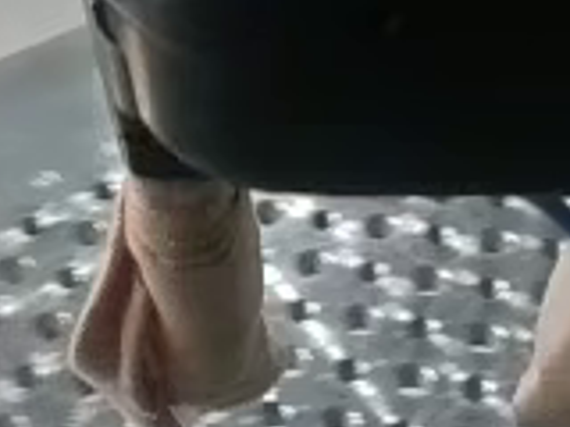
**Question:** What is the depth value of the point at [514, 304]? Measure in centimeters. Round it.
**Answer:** Approximately 25 centimeters.

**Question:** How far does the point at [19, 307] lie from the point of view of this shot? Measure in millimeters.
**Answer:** Approximately 258 millimeters.

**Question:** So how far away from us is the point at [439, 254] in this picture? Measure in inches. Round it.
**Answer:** Approximately 10 inches.

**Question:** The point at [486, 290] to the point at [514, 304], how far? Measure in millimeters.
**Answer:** Approximately 8 millimeters.

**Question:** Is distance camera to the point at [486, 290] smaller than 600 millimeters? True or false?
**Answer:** True.

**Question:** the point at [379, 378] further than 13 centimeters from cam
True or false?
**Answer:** True.

